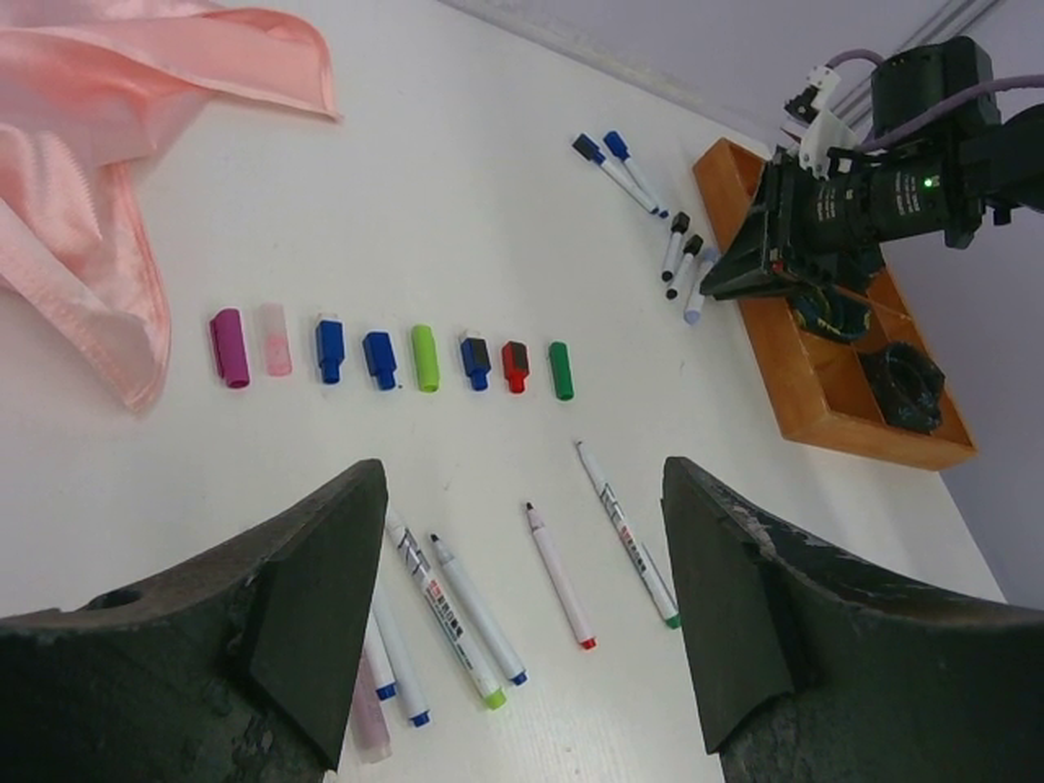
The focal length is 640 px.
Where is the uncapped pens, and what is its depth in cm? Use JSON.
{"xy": [555, 571], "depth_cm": 36.2}
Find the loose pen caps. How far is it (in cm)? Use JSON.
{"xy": [424, 356], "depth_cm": 37.9}
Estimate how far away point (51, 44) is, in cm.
33.2
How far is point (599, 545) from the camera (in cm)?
39.4
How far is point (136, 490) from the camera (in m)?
0.271
